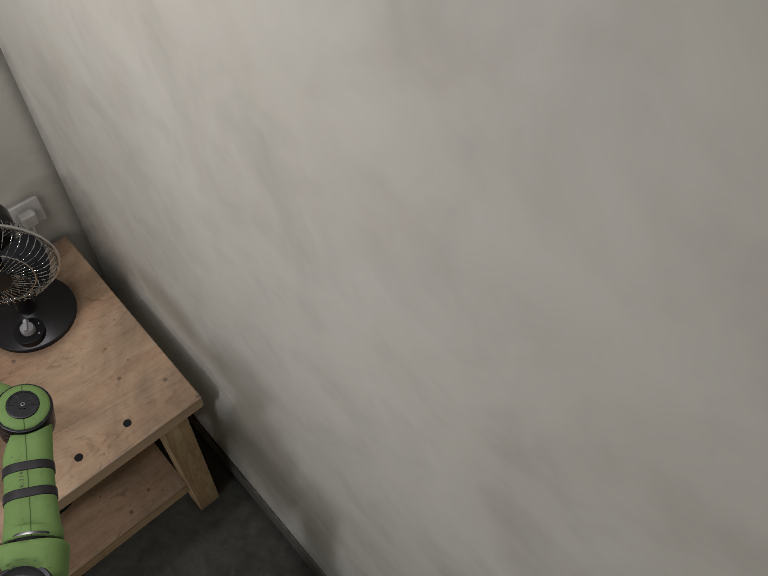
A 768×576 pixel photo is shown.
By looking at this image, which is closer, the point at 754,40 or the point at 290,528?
the point at 754,40

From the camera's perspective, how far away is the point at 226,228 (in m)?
0.962

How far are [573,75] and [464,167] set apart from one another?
126 millimetres

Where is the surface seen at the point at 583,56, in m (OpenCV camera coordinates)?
(0.100, -0.116, 0.359)

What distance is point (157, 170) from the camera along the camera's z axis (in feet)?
3.465

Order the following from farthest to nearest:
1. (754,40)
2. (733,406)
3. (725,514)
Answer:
1. (725,514)
2. (733,406)
3. (754,40)

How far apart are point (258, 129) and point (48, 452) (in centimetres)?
76.6

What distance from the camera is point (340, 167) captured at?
0.620m

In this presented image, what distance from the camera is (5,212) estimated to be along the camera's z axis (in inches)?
60.44

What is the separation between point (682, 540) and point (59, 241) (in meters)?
1.714

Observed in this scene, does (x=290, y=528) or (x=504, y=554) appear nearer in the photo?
(x=504, y=554)

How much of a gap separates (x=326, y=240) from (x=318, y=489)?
35.08 inches

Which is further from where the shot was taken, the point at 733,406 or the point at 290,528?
the point at 290,528

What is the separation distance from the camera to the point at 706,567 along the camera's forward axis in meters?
0.538

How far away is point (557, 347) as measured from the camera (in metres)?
0.523

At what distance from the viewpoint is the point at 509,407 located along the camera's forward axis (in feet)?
2.078

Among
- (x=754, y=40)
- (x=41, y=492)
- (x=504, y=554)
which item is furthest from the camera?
(x=41, y=492)

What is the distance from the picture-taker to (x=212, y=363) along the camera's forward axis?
159.1 centimetres

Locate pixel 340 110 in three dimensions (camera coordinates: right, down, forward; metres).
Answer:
(-0.034, -0.140, 0.567)

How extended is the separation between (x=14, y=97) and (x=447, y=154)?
133.7cm

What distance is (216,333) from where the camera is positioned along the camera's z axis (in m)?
1.383

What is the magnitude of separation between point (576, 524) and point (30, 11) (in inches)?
41.50

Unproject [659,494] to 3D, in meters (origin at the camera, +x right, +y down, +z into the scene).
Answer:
(0.204, 0.153, 0.530)
